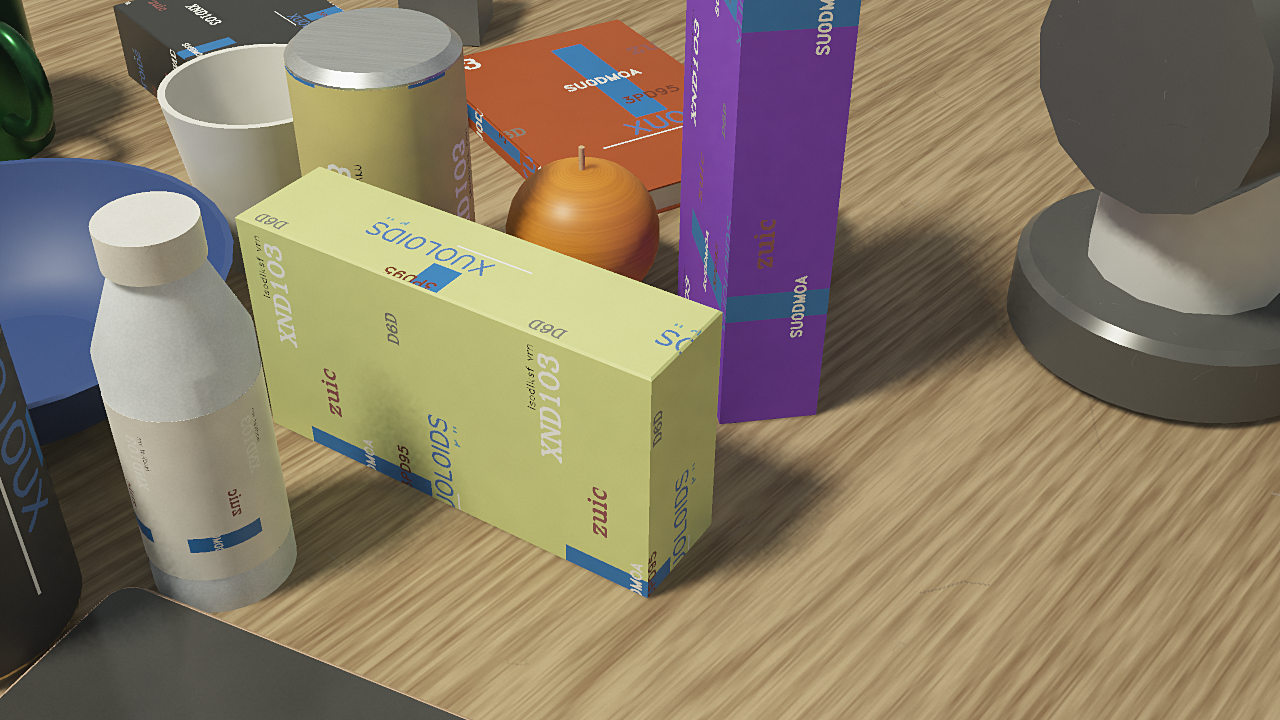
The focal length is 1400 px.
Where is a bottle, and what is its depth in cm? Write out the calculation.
Pixel: (188, 407)
Endpoints: (109, 422), (264, 380)
Apparent span = sqrt((264 - 109)**2 + (422 - 380)**2) = 161 px
True span ~ 4.6 cm
Depth = focal length * true span / apparent span = 1400 * 4.6 / 161 = 40.0 cm
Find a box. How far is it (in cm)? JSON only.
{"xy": [489, 372], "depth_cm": 44.6}
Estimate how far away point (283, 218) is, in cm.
47.6
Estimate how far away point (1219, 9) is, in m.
0.452
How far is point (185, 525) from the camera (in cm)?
43.2
